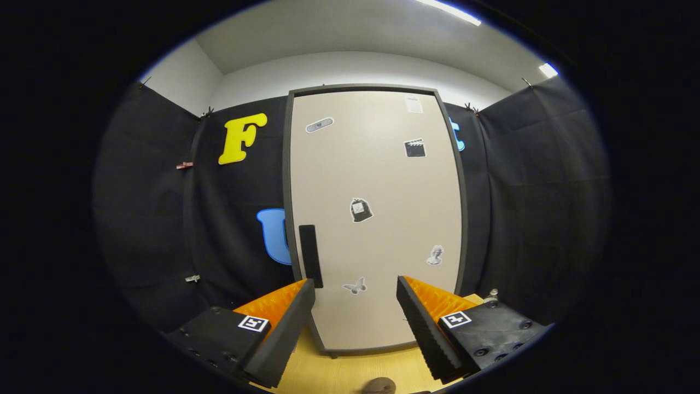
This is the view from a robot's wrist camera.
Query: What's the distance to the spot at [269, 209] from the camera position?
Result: 0.733 metres
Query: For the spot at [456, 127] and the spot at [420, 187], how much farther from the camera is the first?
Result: 0.566 metres
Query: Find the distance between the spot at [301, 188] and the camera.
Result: 0.321 metres
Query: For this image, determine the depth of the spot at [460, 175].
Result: 0.328 metres
